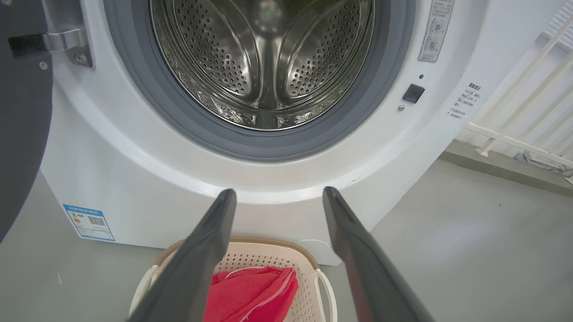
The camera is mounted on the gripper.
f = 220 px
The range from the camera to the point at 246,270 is 0.431 m.
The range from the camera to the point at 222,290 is 0.372 m.
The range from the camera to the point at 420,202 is 0.980 m.
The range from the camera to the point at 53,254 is 0.435 m.
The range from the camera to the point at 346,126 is 0.321 m.
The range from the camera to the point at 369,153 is 0.354 m.
